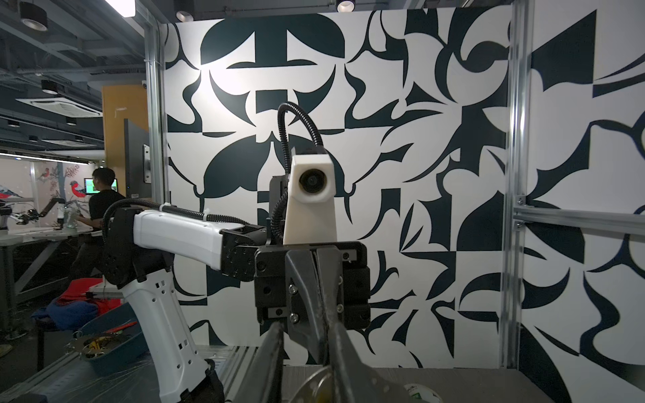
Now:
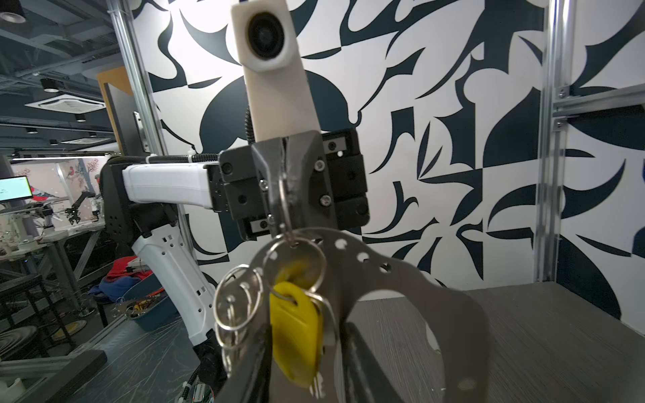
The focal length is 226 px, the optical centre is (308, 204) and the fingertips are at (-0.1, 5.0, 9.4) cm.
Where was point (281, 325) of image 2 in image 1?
out of view
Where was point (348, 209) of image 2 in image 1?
[354, 313]
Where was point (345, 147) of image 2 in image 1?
[356, 258]
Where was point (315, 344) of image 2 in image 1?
out of view
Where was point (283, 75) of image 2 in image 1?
[321, 205]
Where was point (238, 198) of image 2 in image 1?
[263, 289]
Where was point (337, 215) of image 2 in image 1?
[345, 318]
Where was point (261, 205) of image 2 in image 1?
[283, 300]
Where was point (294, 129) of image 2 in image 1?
[318, 239]
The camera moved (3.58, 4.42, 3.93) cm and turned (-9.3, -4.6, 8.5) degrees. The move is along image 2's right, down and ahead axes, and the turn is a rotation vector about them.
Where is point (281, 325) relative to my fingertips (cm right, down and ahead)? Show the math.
Match in image 1: out of view, so can't triangulate
Estimated depth ≈ 8.3 cm
Right of the camera ≈ -1.0 cm
Down from the camera ≈ 4.2 cm
Offset = (right, down, depth) − fingertips = (-1.0, 4.2, 8.3) − (-0.1, 5.0, 9.4) = (-0.9, -0.8, -1.1) cm
If I closed now, would that point be between the fingertips? maybe
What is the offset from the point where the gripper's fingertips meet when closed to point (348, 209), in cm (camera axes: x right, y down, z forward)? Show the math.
Match in image 1: (354, 313)
Lens distortion: small, but non-square pixels can throw off triangulation
Estimated depth ≈ 16.0 cm
Right of the camera = (x − centre x) × depth ÷ focal length = (348 − 308) × 16.0 ÷ 226 = 2.8 cm
Down from the camera = (y − centre y) × depth ÷ focal length = (209 − 204) × 16.0 ÷ 226 = 0.4 cm
Offset = (right, down, depth) − fingertips = (2.8, 0.4, 16.0) − (-0.1, 5.0, 9.4) = (2.9, -4.6, 6.6) cm
If I closed now, would that point be between the fingertips? no
